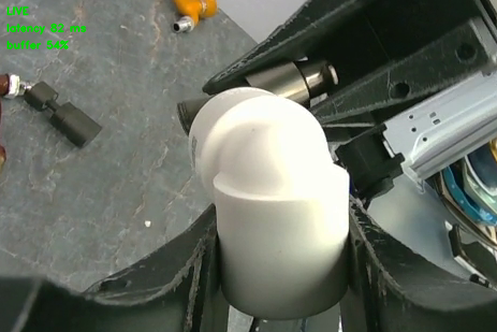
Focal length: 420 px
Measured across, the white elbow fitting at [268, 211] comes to 3.4 cm.
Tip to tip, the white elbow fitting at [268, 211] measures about 6.5 cm.
